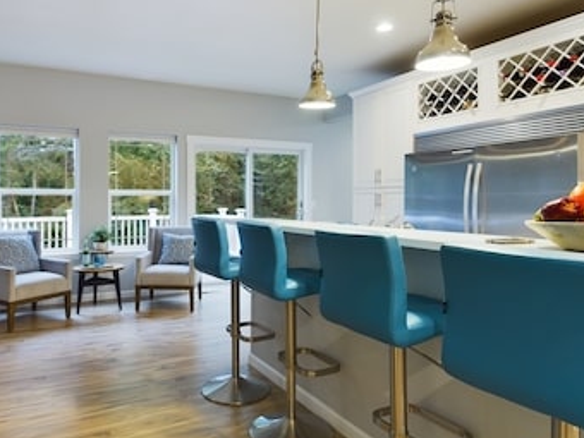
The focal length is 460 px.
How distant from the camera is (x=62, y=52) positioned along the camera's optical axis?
423 centimetres

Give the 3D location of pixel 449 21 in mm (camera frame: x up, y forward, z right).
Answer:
(847, 1981, 649)

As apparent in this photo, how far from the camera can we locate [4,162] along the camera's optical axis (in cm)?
476

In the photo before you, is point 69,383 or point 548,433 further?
point 69,383

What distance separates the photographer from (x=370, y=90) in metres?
4.80

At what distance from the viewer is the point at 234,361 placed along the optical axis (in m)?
2.86

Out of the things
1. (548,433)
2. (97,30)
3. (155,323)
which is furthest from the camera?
(155,323)

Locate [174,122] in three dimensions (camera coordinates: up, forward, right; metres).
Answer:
(1.23, 5.59, -1.52)

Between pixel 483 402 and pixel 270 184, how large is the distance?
4987mm

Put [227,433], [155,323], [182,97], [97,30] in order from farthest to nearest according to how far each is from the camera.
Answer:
1. [182,97]
2. [155,323]
3. [97,30]
4. [227,433]

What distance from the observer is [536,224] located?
1.39 meters

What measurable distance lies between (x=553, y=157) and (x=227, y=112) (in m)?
3.88

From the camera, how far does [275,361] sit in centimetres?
311

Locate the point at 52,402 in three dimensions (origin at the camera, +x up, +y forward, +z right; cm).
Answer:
(-109, 266, -145)

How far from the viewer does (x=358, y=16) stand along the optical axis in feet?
11.8

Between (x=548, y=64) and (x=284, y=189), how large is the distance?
3.82m

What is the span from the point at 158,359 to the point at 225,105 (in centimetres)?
359

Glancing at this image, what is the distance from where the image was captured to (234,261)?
9.06ft

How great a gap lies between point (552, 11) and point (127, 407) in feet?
13.3

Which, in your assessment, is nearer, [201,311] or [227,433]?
[227,433]

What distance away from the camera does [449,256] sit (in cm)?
128

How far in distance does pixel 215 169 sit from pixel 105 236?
68.8 inches

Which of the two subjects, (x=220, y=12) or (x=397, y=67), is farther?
(x=397, y=67)
